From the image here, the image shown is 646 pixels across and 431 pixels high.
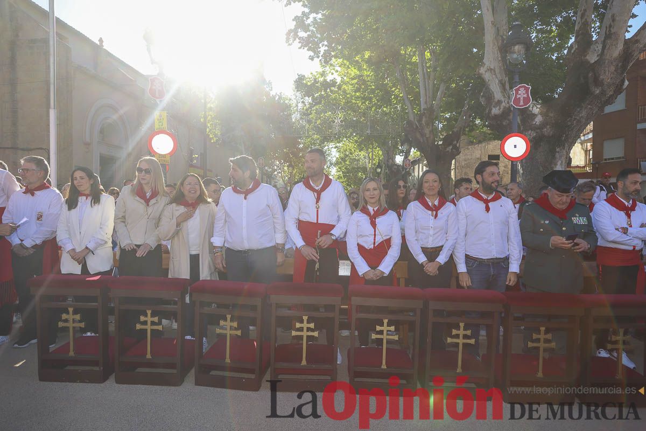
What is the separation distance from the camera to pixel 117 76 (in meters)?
25.0

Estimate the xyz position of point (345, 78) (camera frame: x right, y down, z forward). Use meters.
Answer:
(1.43, -8.51, 27.73)

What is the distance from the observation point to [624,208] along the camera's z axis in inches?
210

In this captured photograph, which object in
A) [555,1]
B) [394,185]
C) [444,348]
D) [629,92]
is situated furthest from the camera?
[629,92]

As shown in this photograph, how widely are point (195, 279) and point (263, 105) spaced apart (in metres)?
32.5

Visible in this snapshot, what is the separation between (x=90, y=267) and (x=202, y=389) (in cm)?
226

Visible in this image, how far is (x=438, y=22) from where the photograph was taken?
42.6 ft

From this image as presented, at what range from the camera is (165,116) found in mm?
9883

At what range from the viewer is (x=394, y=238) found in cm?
500

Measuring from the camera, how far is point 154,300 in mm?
5113

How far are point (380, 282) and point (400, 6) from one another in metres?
9.28

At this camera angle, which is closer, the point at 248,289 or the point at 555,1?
the point at 248,289

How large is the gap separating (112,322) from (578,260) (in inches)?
249

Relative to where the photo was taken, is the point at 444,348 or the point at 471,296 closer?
the point at 471,296

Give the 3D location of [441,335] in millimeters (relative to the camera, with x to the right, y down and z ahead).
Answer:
(1251, 1268, 4707)

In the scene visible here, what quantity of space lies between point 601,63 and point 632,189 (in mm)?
6419

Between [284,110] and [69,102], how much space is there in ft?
76.0

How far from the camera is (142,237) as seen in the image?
5453mm

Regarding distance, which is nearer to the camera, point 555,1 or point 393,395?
point 393,395

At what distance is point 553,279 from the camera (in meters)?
4.80

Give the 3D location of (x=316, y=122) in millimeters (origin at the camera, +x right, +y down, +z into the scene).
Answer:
(-563, -7775, 37219)

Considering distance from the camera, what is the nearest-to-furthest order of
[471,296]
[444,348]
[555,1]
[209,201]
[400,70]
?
[471,296], [444,348], [209,201], [555,1], [400,70]

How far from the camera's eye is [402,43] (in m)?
12.7
